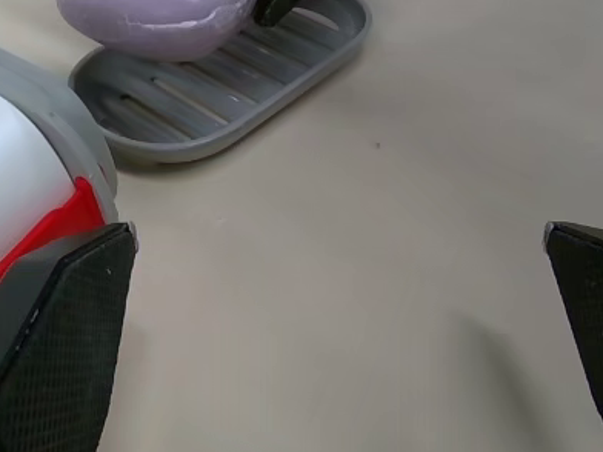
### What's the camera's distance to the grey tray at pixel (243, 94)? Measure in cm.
16.8 cm

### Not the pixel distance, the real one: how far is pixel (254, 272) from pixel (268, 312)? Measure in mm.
11 mm

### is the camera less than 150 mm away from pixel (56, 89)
Yes

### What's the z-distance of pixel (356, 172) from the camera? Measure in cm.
15.3 cm

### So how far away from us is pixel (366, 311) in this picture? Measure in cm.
12.4 cm

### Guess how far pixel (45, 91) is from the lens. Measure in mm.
119 mm

